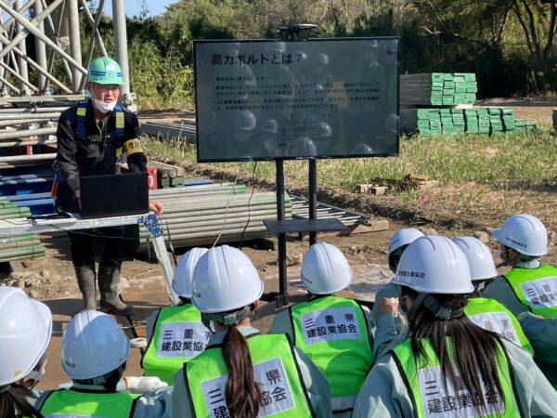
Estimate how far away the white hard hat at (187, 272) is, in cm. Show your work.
Endpoints: (196, 247), (179, 297)
Actual size: about 29.9 cm
Apparent size = sqrt((196 - 179)^2 + (297 - 247)^2) = 53 px
Focal length: about 760 px
Distance = focal length * actual size / apparent size = 760 * 29.9 / 53 = 428.8 cm
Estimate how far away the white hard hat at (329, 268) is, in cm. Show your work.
Endpoints: (326, 242), (326, 295)
Actual size: about 27.8 cm
Apparent size = 295 - 242 = 53 px
Distance = focal length * actual size / apparent size = 760 * 27.8 / 53 = 398.6 cm
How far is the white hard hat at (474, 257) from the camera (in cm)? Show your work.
Endpoints: (466, 236), (487, 279)
Actual size: about 26.9 cm
Apparent size = sqrt((487 - 466)^2 + (279 - 236)^2) = 48 px
Distance = focal length * actual size / apparent size = 760 * 26.9 / 48 = 425.9 cm
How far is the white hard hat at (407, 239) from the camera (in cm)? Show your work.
Endpoints: (388, 253), (424, 234)
Actual size: about 25.9 cm
Apparent size = sqrt((424 - 388)^2 + (253 - 234)^2) = 41 px
Distance = focal length * actual size / apparent size = 760 * 25.9 / 41 = 480.1 cm
